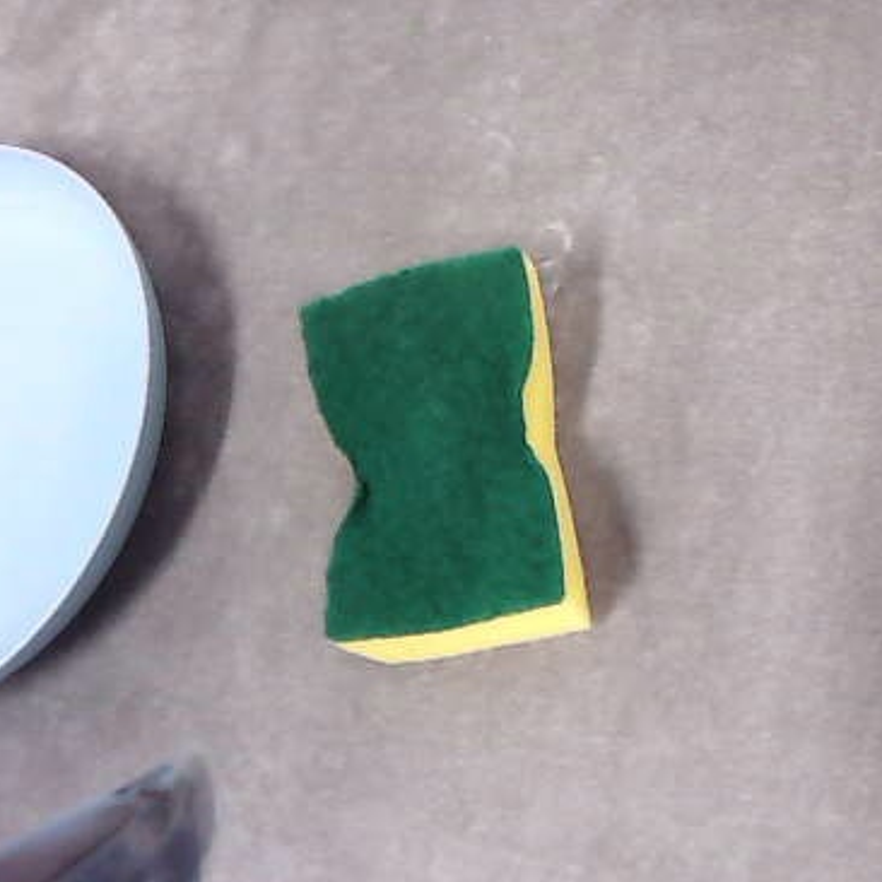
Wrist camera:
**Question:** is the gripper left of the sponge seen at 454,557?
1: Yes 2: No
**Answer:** 2

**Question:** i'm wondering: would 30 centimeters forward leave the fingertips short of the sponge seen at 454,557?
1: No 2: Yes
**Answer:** 1

